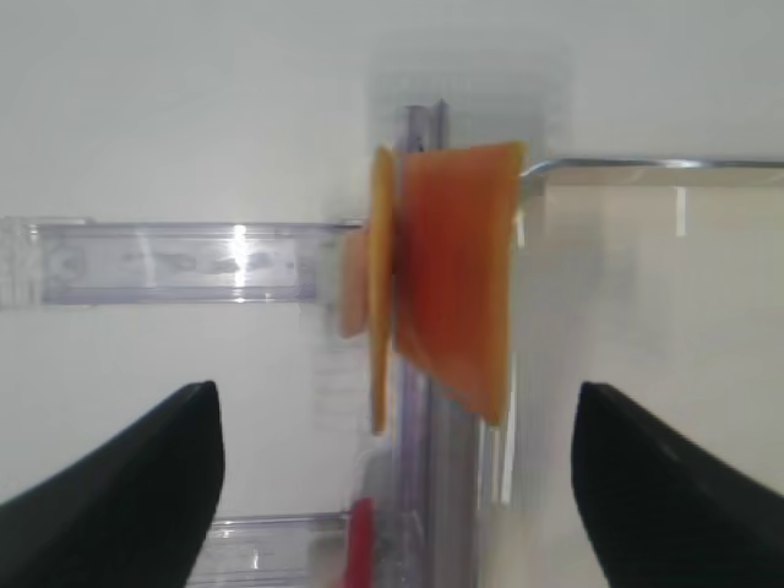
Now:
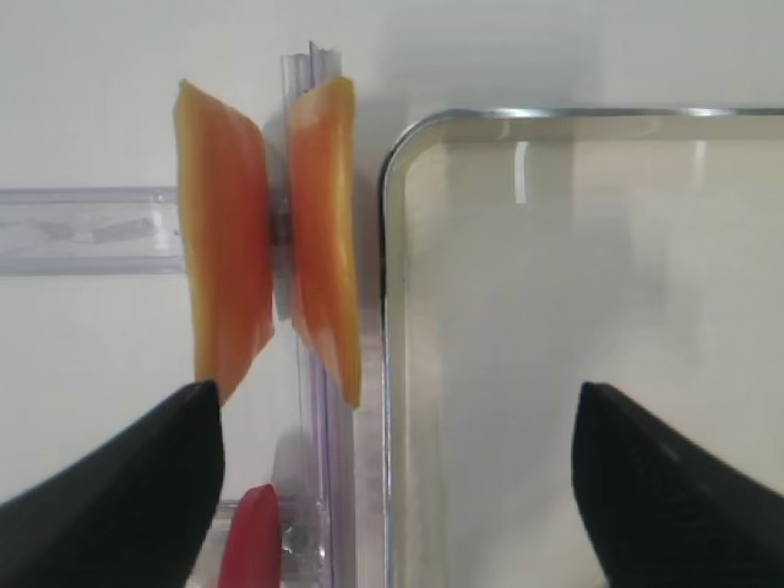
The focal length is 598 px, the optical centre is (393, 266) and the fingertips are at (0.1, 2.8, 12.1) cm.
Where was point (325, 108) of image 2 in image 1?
[490, 166]
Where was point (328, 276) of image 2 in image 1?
[483, 310]
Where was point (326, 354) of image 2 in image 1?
[456, 378]
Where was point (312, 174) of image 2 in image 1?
[466, 222]
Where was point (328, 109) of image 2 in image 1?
[495, 168]
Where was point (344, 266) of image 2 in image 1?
[503, 302]
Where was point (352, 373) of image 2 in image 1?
[500, 394]
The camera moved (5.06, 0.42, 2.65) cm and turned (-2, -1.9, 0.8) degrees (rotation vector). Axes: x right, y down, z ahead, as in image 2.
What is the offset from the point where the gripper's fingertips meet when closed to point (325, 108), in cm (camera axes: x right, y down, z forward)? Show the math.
Match in image 1: (490, 166)
Lens distortion: small
Corrected for the turn = (490, 166) rotated by (2, 1.9, -0.8) degrees = (510, 142)
Disparity in x = 510 - 325 = 185 px
Pixels from centre = 510 - 393 = 117 px
Depth = (focal length × move right - pixels from centre × move ahead) / disparity = (598 × 5.06 - 117 × 2.65) / 185 = (3025.88 - 310.05) / 185 = 2715.83 / 185 = 14.7 cm
Right of the camera = (x - centre x) × depth / focal length = (325 - 393) × 14.7 / 598 = -1.7 cm
Down from the camera = (y - centre y) × depth / focal length = (108 - 266) × 14.7 / 598 = -3.9 cm
Offset = (right, down, depth) - fingertips = (-1.7, -3.9, 14.7) - (0.1, 2.8, 12.1) = (-1.8, -6.7, 2.6) cm
Is that point where the fingertips would close? no
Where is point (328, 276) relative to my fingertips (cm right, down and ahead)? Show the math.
Match in image 1: (483, 310)
Lens distortion: small
Corrected for the turn = (483, 310) rotated by (2, 1.9, -0.8) degrees = (504, 288)
Disparity in x = 504 - 328 = 176 px
Pixels from centre = 504 - 393 = 111 px
Depth = (focal length × move right - pixels from centre × move ahead) / disparity = (598 × 5.06 - 111 × 2.65) / 176 = (3025.88 - 294.15) / 176 = 2731.73 / 176 = 15.5 cm
Right of the camera = (x - centre x) × depth / focal length = (328 - 393) × 15.5 / 598 = -1.7 cm
Down from the camera = (y - centre y) × depth / focal length = (276 - 266) × 15.5 / 598 = 0.3 cm
Offset = (right, down, depth) - fingertips = (-1.7, 0.3, 15.5) - (0.1, 2.8, 12.1) = (-1.8, -2.5, 3.4) cm
Is that point where the fingertips would close? no
